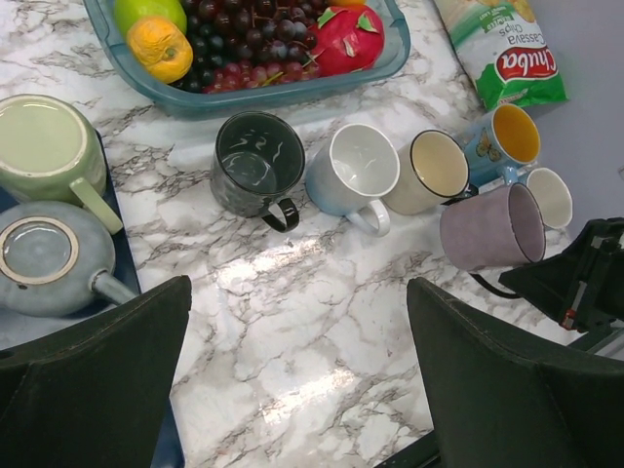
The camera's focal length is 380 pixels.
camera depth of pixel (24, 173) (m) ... 0.293
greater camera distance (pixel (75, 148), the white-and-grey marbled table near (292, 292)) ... white-and-grey marbled table near (292, 292)
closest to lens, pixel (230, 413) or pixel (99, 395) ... pixel (99, 395)
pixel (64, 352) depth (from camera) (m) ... 0.078
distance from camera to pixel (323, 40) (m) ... 0.457
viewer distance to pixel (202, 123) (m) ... 0.452
